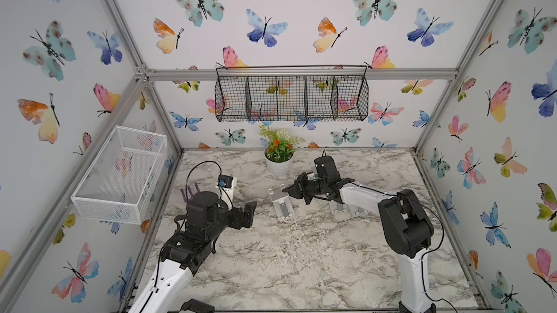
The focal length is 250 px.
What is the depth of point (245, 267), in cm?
87.8
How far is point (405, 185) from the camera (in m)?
1.101
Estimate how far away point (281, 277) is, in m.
0.857
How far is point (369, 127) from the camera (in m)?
1.175
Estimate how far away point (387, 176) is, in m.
1.134
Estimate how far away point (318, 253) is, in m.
0.908
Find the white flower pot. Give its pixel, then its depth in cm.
(276, 169), 108.2 cm
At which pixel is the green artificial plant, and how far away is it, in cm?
(281, 148), 98.3 cm
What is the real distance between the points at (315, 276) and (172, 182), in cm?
77.1
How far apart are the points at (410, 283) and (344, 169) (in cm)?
61.6
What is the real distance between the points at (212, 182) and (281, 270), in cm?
49.0
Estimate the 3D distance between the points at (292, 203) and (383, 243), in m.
0.376
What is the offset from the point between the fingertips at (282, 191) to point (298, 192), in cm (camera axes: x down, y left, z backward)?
0.0, -5.6, 6.1
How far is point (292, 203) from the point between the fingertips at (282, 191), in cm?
12.5
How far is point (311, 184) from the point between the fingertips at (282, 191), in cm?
12.8
